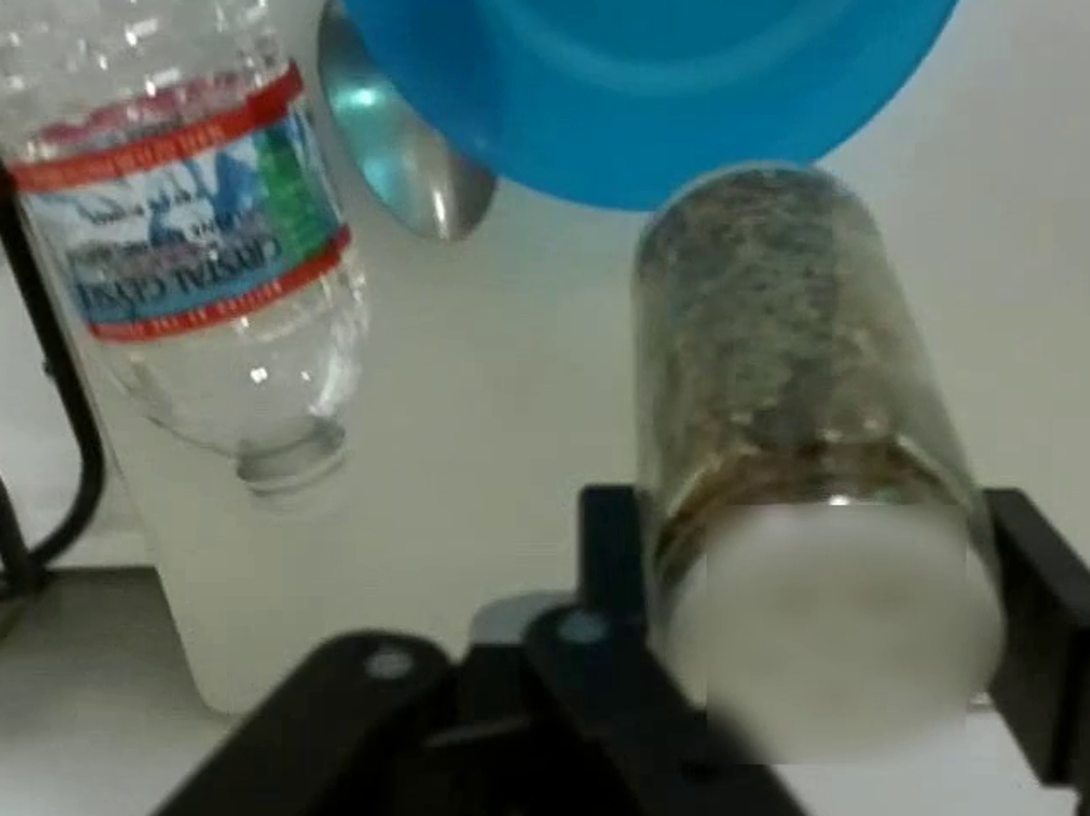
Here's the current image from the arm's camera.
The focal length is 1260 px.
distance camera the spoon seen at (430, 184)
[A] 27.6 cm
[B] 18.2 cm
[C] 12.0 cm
[A] 27.6 cm
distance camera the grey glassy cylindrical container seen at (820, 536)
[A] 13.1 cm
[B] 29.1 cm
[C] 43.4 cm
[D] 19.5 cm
[A] 13.1 cm
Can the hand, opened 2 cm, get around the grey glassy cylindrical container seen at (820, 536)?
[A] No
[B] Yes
[A] No
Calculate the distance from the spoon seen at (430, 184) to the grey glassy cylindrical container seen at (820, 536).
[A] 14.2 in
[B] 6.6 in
[B] 6.6 in
